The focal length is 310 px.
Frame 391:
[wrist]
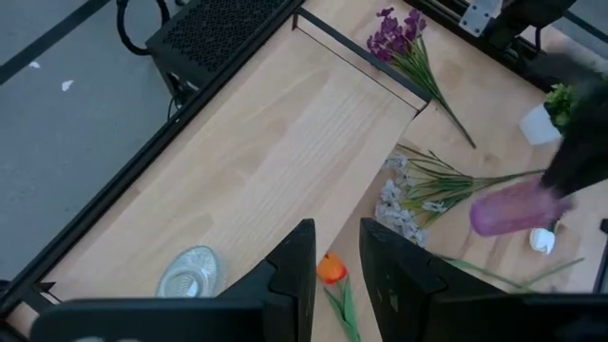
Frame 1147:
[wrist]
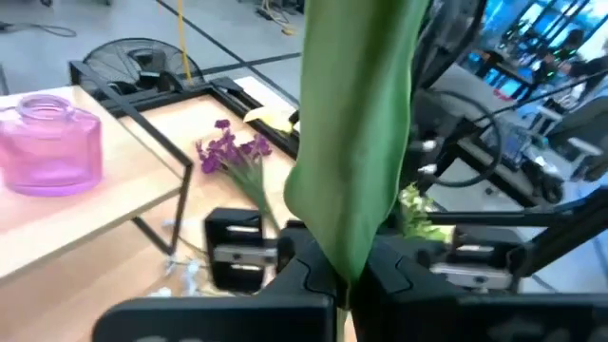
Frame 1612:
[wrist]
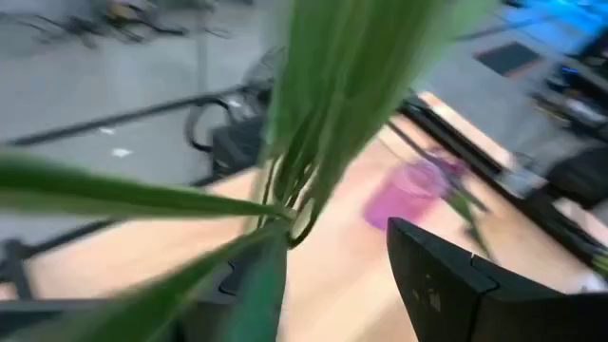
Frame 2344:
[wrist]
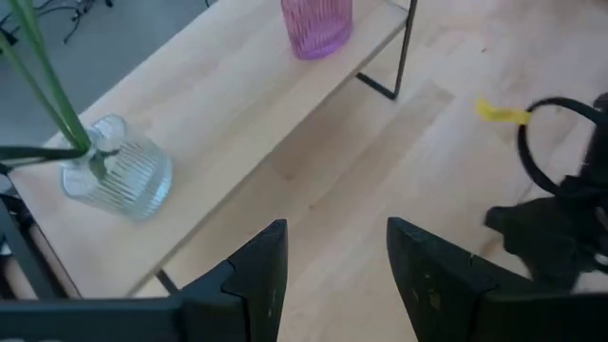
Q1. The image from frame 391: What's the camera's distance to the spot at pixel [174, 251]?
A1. 12.2in.

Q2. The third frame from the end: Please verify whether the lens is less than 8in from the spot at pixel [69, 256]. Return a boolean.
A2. False

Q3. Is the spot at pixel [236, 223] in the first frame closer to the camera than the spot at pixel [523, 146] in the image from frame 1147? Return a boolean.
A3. True

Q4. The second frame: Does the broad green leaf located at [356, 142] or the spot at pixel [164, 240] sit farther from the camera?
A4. The spot at pixel [164, 240].

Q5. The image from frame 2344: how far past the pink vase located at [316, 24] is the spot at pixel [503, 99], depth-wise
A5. 5.6in.

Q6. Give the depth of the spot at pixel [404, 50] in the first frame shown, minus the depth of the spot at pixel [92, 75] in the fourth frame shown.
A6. -46.2in.

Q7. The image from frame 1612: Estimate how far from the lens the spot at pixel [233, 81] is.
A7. 81.6in.

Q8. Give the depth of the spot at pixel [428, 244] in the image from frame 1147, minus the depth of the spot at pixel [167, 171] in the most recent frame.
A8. -4.5in.

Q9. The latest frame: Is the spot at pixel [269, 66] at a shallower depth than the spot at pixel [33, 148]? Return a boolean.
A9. False

